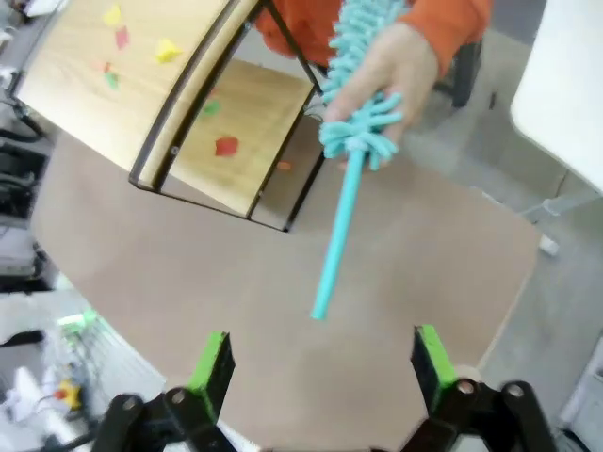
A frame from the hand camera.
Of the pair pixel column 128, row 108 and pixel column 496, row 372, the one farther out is pixel column 496, row 372.
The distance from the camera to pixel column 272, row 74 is 43.9 cm.
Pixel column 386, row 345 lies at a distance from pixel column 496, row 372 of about 106.4 cm.
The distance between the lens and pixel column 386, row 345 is 52.1 cm.
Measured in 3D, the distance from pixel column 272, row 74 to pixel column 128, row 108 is 23.0 cm.
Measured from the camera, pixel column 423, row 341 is 12.3 cm away.
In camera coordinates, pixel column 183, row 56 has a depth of 26.3 cm.
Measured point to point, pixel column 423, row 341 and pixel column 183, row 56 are 28.9 cm apart.
